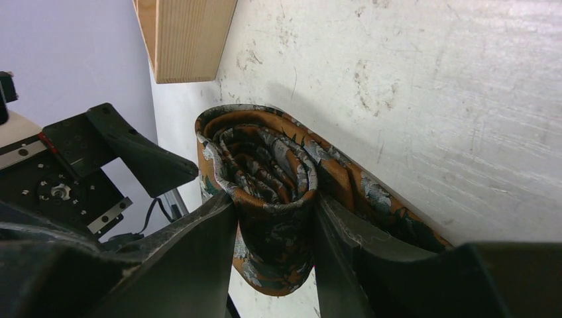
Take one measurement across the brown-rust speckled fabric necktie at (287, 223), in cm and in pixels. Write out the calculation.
True span ~ 7.5 cm
Opposite edges: (243, 276), (345, 156)
Apparent span = sqrt((345 - 243)**2 + (276 - 156)**2) = 157 px
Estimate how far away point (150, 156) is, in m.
0.251
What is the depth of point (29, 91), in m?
0.554
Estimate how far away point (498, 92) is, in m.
0.080
